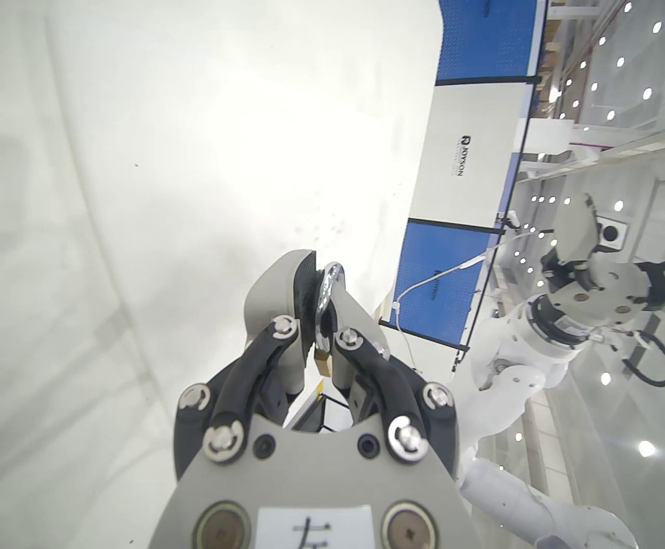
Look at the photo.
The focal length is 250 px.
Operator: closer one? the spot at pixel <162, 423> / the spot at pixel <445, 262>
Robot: The spot at pixel <162, 423>
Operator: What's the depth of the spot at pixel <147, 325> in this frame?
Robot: 11.4 centimeters
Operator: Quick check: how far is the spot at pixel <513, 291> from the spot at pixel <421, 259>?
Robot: 375.7 centimeters
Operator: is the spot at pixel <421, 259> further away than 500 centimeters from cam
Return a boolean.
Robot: False
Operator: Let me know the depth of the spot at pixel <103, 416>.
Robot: 10.5 centimeters
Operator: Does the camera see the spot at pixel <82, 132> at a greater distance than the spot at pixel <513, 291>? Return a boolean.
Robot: False
